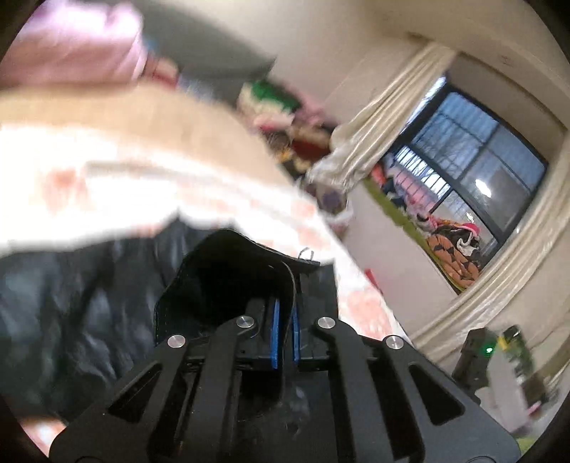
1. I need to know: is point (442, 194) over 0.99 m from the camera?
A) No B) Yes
B) Yes
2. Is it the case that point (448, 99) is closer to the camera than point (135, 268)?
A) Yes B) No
B) No
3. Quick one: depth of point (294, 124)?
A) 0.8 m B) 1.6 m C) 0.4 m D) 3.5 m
B) 1.6 m
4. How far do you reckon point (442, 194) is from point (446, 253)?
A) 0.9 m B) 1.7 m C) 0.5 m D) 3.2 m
A) 0.9 m
